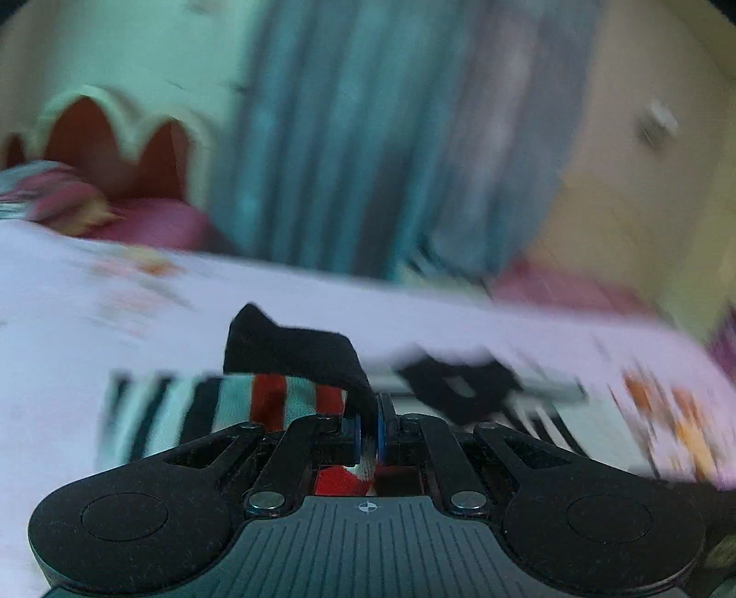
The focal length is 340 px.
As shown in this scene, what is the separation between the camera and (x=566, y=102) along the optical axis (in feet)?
3.940

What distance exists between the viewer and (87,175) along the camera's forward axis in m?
1.099

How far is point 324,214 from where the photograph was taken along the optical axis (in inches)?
56.63

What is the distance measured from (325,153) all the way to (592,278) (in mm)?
1757

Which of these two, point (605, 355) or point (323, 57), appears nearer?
point (605, 355)

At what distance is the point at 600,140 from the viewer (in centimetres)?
138.9

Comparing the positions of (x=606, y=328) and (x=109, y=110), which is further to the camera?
(x=109, y=110)

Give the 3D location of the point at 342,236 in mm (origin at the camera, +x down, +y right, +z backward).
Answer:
(-363, -114, -1503)

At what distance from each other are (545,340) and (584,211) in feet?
5.183

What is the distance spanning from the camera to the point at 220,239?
141.0 cm

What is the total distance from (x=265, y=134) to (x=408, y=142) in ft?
1.952

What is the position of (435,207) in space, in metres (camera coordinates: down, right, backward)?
(-0.480, 0.295, -1.423)

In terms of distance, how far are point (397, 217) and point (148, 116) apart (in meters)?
1.240

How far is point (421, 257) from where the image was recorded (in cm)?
152.6

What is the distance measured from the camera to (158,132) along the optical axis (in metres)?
1.128

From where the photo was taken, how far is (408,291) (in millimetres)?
532

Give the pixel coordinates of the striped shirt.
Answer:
(295, 354)

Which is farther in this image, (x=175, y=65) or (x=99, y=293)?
(x=175, y=65)
